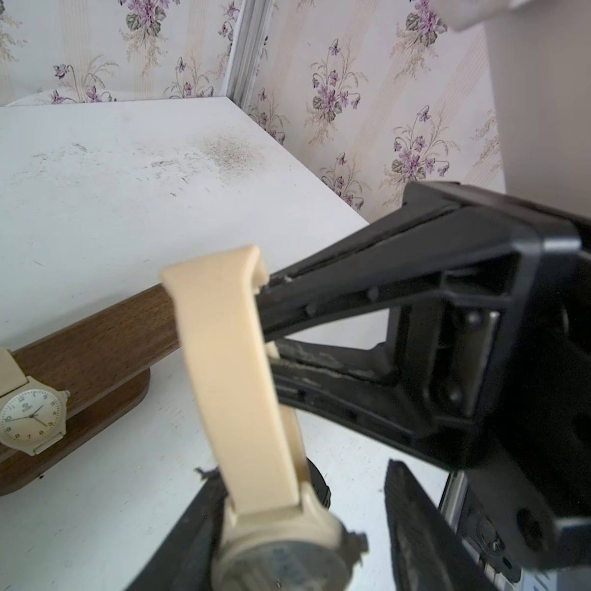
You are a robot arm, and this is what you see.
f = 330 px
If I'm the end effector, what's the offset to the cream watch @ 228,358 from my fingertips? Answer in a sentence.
From the current fingertip position, the cream watch @ 228,358 is reached by moving 15 mm to the left, 52 mm up and 15 mm back.
